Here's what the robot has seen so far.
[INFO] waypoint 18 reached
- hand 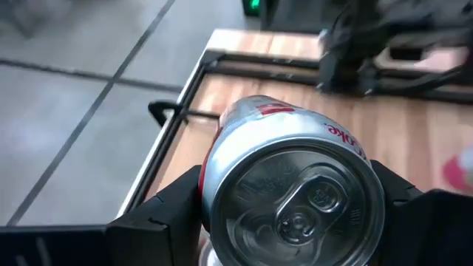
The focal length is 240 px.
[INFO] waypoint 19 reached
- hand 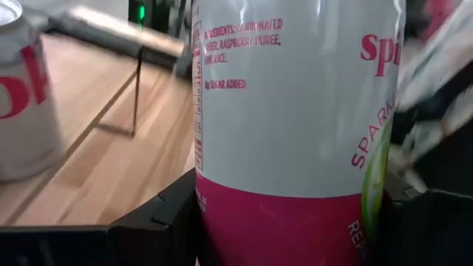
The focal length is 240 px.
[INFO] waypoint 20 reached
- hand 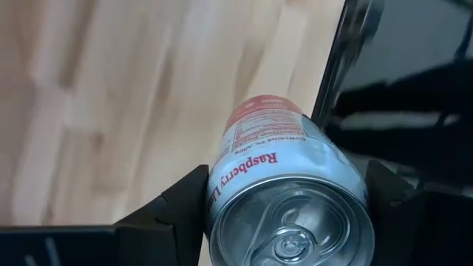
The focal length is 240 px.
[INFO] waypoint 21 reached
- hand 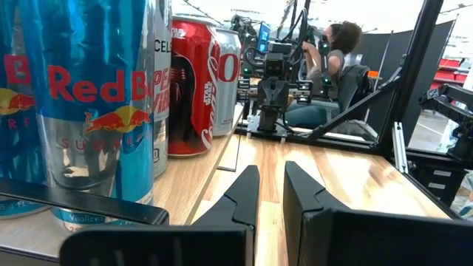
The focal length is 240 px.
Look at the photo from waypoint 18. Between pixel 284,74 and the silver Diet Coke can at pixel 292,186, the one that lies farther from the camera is pixel 284,74.
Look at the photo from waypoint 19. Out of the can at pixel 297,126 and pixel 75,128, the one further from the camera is pixel 75,128.
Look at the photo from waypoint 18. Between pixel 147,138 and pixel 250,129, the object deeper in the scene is pixel 147,138.
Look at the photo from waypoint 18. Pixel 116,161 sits one hundred fifty-eight centimetres from the camera.
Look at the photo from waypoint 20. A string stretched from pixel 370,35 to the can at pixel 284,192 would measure thirty-six centimetres.
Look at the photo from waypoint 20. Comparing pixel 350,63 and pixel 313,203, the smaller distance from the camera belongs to pixel 313,203.
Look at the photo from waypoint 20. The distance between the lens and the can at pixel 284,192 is seven centimetres.
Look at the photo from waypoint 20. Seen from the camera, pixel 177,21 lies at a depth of thirty centimetres.
